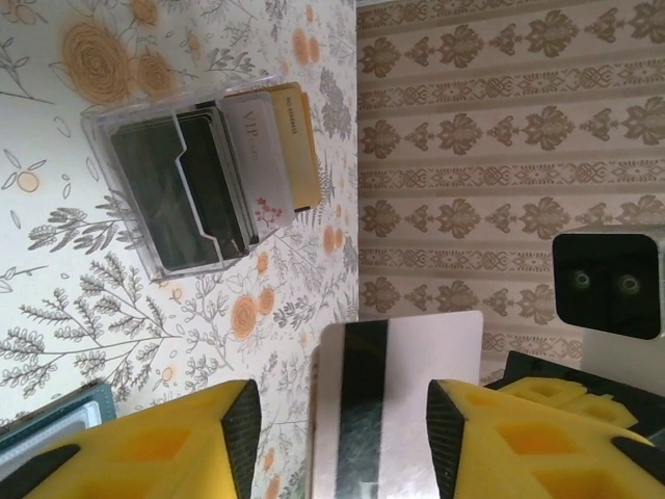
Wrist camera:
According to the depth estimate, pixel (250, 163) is 10.3in from the camera.
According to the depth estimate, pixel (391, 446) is 4.0in from the camera.
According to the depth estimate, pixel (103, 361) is 9.0in from the camera.
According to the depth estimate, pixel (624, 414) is 5.1in from the camera.
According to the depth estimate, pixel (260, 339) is 15.4in from the camera.
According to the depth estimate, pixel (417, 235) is 28.2in from the camera.
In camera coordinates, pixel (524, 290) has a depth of 26.1in.
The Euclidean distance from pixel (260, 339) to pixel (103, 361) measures 6.9in.
